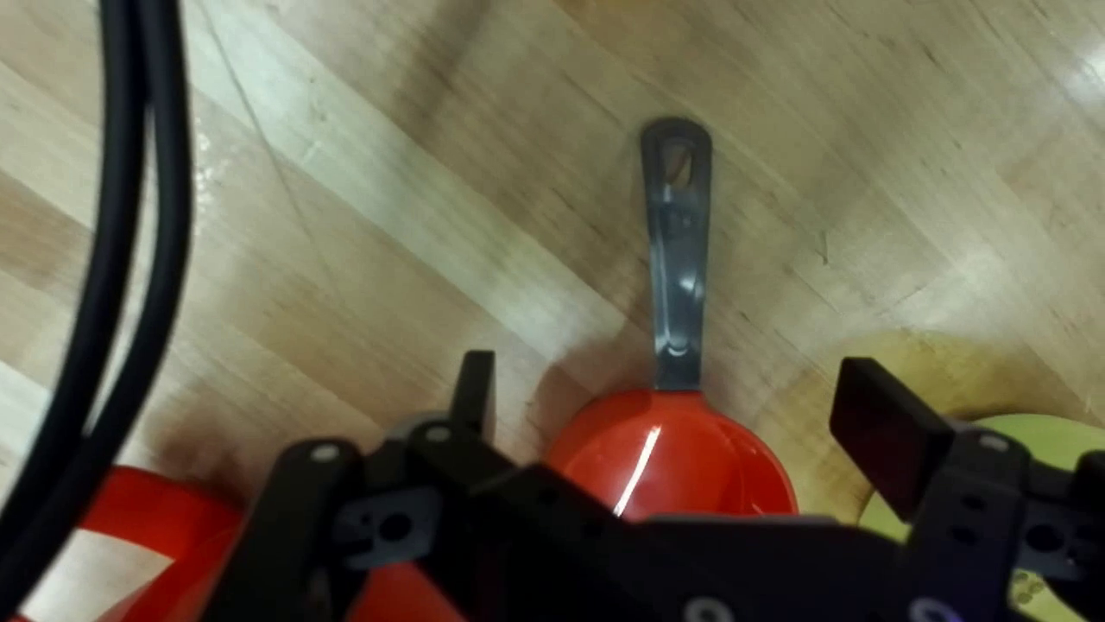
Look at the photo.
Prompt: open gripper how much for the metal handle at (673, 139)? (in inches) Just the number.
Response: 0.6

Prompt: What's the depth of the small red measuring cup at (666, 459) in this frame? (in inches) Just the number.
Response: 8.1

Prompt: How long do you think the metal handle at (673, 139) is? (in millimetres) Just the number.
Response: 76

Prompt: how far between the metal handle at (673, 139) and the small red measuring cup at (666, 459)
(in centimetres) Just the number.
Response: 10.1

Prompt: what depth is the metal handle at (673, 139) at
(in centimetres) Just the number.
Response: 17.8

